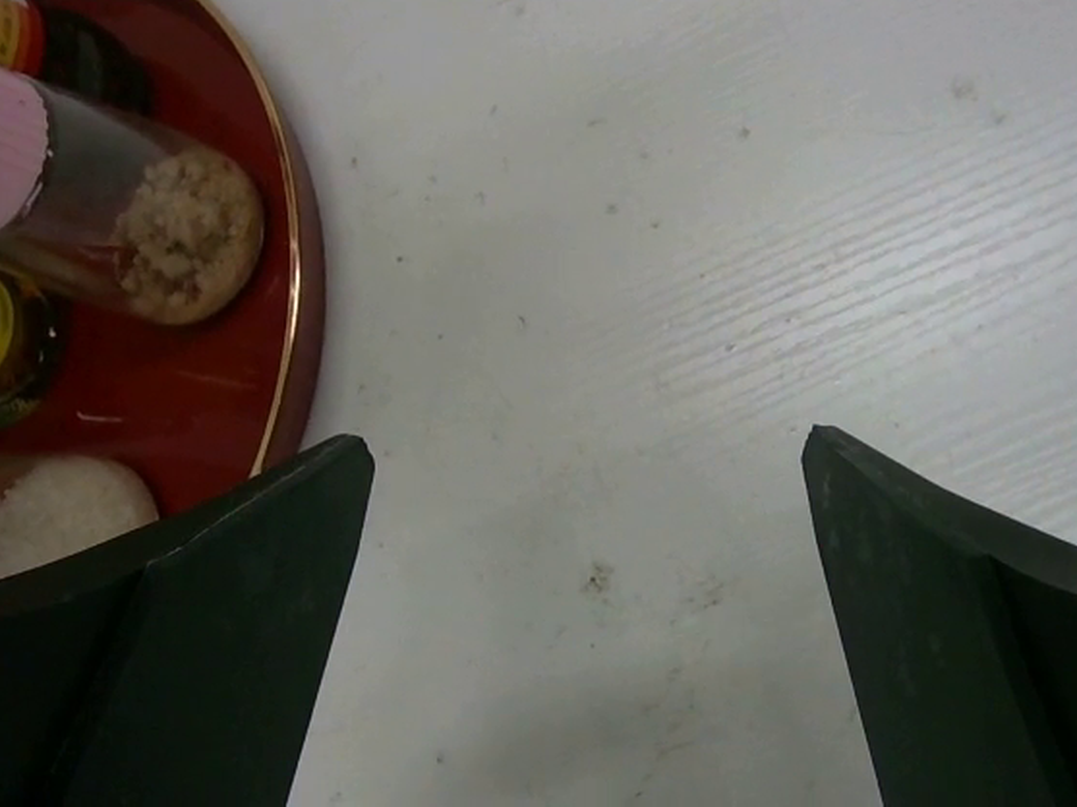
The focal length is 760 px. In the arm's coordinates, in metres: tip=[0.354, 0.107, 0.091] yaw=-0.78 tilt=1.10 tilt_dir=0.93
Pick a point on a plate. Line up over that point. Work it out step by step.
Plate: pixel (202, 405)
Spot straight below the gripper: (666, 466)
Offset right in the picture ≈ -0.156 m
Offset up in the picture ≈ 0.024 m
Picture right, in the arm's axes = (cos(yaw), sin(yaw)) = (cos(-0.78), sin(-0.78)) = (0.711, -0.703)
Picture up, in the arm's axes = (-sin(yaw), cos(yaw)) = (0.703, 0.711)
Move = offset right · picture right + offset up · picture up = -0.156 · (0.711, -0.703) + 0.024 · (0.703, 0.711) = (-0.094, 0.127) m
New position = tip + move = (0.354, 0.107) + (-0.094, 0.127) = (0.260, 0.234) m
Distance to move = √((-0.094)² + 0.127²) = 0.158 m
Already lined up (within 0.02 m)? 0.158 ≥ 0.02, so no
